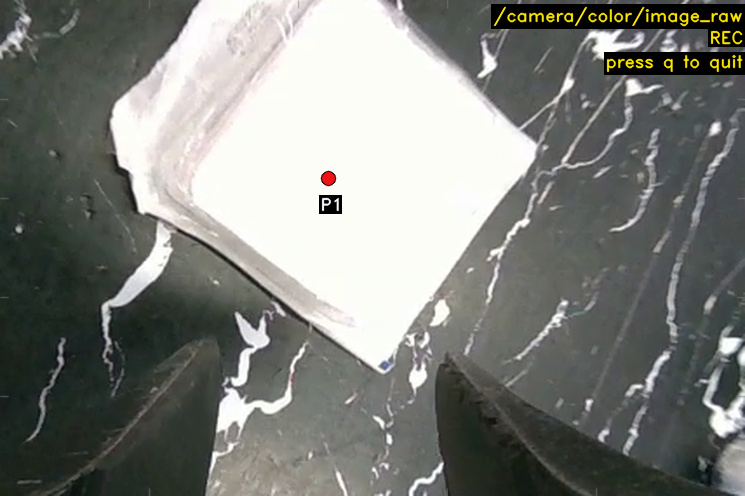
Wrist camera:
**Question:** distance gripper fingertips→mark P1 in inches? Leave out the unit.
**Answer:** 3.0

